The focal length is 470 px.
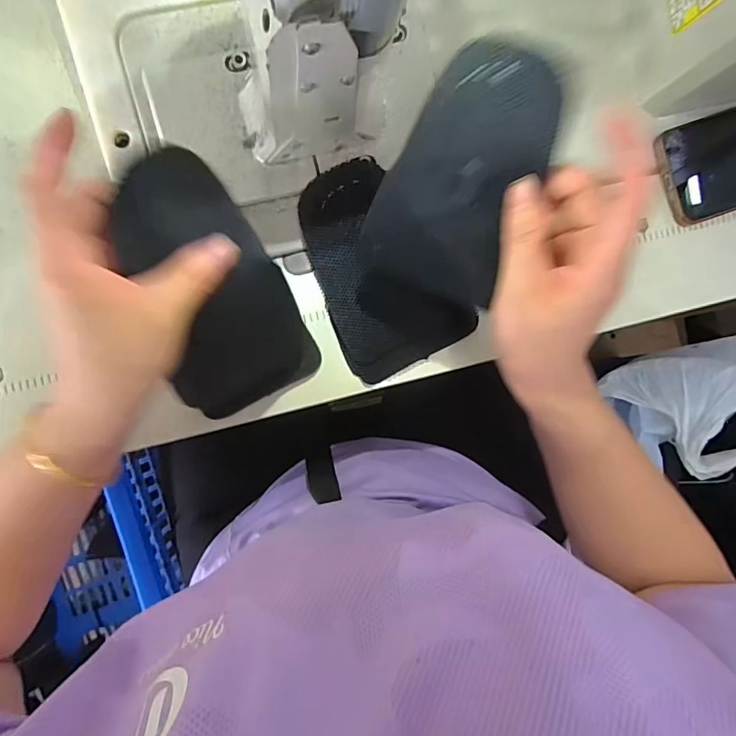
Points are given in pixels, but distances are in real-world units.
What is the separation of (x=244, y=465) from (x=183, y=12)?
0.371 meters

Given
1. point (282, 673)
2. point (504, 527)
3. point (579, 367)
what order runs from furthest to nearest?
point (579, 367) → point (504, 527) → point (282, 673)

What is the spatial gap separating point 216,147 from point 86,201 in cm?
11.5

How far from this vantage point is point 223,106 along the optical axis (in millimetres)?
328

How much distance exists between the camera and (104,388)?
24.2 cm

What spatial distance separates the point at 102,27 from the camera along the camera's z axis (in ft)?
1.056

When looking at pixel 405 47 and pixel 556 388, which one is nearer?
pixel 556 388

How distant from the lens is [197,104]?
0.325 m

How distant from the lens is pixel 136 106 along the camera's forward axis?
1.077 ft

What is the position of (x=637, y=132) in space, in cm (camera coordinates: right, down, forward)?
(21.2, -18.5, 37.2)

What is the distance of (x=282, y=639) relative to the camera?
0.633ft

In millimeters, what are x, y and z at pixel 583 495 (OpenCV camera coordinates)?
(150, 89, 328)

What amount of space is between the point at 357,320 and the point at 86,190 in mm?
181

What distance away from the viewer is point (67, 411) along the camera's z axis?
24.5 centimetres

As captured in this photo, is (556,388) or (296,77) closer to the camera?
(296,77)

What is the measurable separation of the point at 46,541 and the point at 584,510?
0.350m

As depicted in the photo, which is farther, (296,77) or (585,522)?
(585,522)

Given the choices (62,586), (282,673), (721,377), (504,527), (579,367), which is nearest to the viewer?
(282,673)

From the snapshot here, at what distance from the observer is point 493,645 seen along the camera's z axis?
0.189m

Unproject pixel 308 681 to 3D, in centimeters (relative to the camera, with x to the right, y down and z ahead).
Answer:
(-2.3, 12.1, 18.2)

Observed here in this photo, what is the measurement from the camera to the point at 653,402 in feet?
1.747

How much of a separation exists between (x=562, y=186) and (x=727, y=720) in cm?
24.0

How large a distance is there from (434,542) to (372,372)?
0.151m
